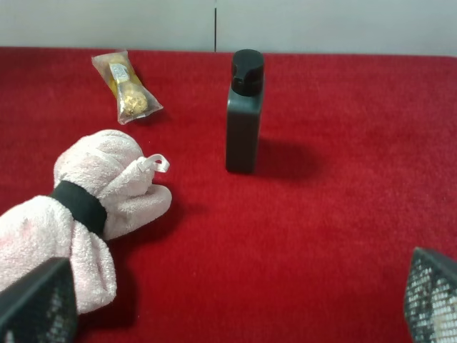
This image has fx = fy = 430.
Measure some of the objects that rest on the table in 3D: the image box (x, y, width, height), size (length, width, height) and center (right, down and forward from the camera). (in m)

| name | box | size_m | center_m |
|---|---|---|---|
| black bottle | [226, 49, 38, 125] | [0.039, 0.034, 0.135] | [0.016, -0.054, 0.447] |

